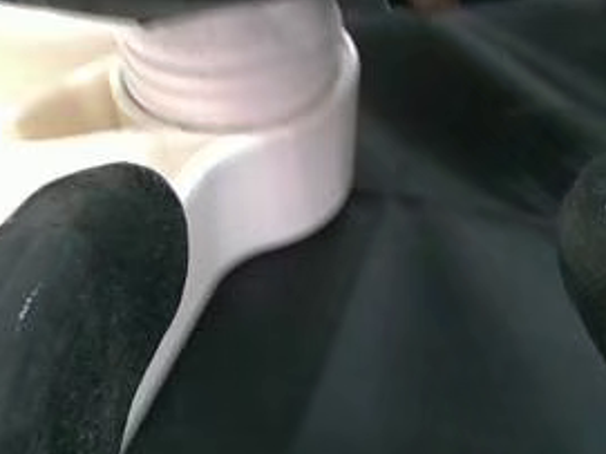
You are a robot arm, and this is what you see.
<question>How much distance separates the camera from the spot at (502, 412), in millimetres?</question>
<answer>Looks like 209 mm.</answer>
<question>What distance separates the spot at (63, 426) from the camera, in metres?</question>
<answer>Roughly 0.066 m from the viewpoint.</answer>
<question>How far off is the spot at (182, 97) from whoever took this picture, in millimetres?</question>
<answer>204 mm.</answer>
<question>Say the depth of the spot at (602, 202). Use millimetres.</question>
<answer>Estimated at 92 mm.</answer>
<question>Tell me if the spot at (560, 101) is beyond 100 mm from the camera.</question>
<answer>yes</answer>
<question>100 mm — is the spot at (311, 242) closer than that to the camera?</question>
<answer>no</answer>
